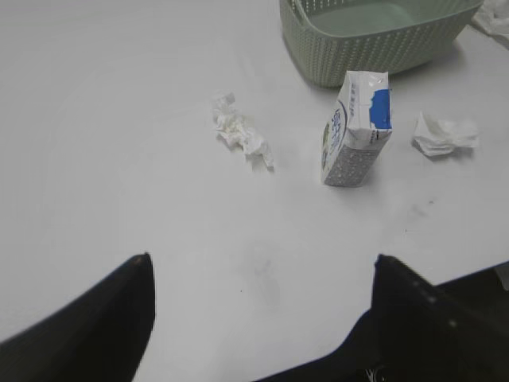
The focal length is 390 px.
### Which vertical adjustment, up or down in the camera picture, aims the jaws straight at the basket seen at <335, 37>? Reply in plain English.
Move the hand up.

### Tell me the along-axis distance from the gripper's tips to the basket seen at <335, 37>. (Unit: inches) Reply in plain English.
I'd say 12.2in.

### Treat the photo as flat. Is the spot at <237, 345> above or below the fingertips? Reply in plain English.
The spot at <237, 345> appears below the fingertips in the photo.

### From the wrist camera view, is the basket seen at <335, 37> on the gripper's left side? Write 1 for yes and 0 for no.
0

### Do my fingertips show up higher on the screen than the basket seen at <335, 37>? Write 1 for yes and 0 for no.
0.

